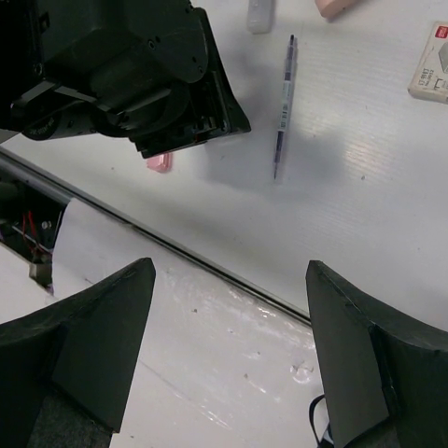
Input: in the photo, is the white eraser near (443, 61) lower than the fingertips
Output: no
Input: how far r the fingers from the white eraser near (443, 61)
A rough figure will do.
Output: 0.25 m
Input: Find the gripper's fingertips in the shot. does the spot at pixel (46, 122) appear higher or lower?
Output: higher
